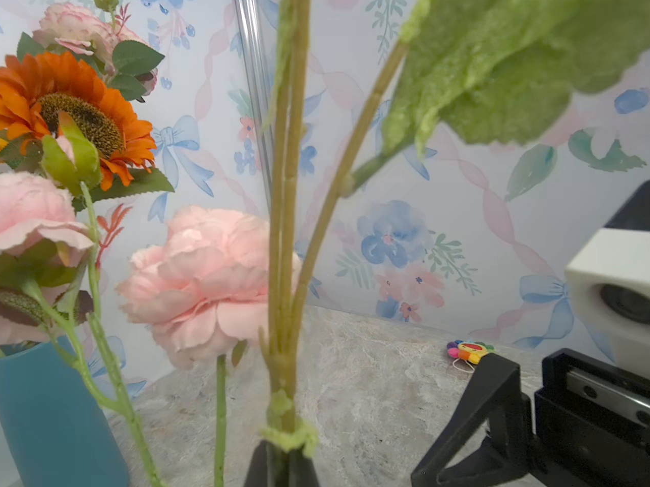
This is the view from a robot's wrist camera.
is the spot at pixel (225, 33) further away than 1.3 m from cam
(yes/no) no
